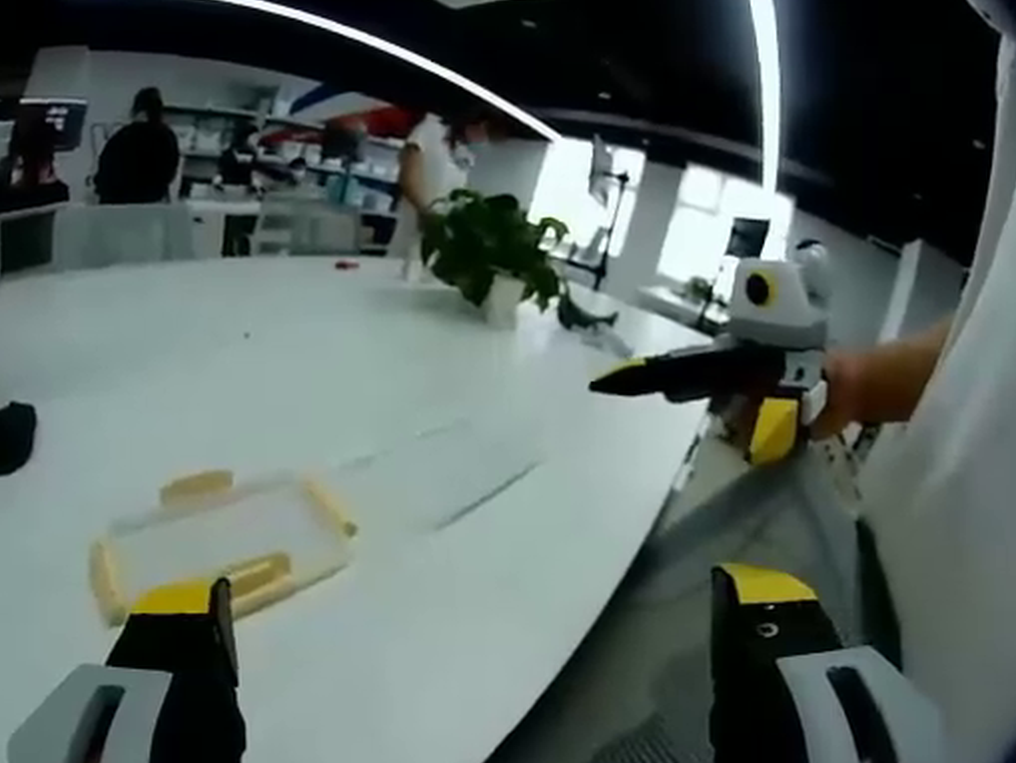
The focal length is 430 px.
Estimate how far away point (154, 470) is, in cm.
28.4
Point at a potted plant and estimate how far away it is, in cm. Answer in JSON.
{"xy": [484, 246], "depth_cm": 86.9}
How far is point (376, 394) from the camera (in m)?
0.52
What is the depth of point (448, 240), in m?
0.91
